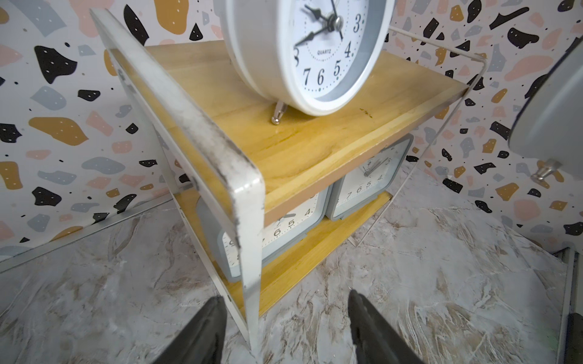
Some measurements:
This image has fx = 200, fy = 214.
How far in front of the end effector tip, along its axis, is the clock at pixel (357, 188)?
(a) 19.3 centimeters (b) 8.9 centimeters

a

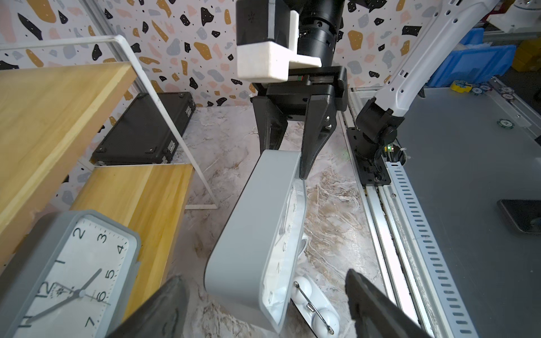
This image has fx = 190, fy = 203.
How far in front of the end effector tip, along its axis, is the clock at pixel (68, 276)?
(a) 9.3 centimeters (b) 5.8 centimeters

b

